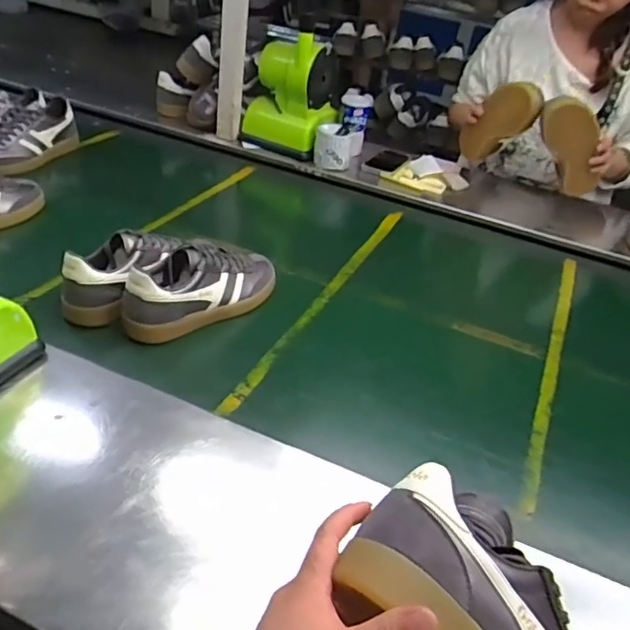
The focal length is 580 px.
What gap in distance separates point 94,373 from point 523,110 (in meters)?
0.903

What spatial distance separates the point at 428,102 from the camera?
2002 mm

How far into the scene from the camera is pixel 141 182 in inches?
57.89

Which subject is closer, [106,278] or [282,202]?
[106,278]

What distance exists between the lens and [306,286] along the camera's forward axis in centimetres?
94.9

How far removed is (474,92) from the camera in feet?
4.740

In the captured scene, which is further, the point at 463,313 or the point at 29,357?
the point at 463,313

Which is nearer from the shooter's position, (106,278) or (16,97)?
(106,278)

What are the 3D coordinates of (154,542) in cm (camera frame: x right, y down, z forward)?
(-14.4, 20.5, 51.3)

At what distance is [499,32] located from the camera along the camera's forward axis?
1.353 m

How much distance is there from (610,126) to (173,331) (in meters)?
1.079

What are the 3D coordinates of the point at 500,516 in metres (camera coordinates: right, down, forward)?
(0.166, 0.180, 0.515)

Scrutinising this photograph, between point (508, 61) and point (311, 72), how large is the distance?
473 mm

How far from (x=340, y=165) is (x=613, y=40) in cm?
62.9

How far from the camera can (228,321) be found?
0.830 metres

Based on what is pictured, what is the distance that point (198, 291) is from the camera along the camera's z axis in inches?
30.75

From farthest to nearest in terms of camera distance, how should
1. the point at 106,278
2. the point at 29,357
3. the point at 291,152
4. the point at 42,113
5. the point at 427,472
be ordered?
the point at 291,152 → the point at 42,113 → the point at 106,278 → the point at 29,357 → the point at 427,472

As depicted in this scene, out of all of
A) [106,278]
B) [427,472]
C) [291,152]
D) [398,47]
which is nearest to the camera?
[427,472]

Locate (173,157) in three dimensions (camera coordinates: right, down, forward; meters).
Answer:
(-0.352, -0.392, 1.449)

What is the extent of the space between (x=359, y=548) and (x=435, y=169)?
1.125 metres

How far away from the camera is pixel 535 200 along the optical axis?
1375 millimetres

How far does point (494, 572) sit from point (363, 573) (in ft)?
0.255

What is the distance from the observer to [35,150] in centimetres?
114.5
